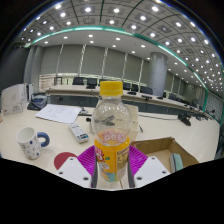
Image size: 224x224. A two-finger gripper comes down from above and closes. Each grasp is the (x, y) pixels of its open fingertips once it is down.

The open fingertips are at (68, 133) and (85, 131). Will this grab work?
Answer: Yes

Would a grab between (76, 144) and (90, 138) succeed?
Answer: No

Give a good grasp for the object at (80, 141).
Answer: [[68, 135], [84, 129]]

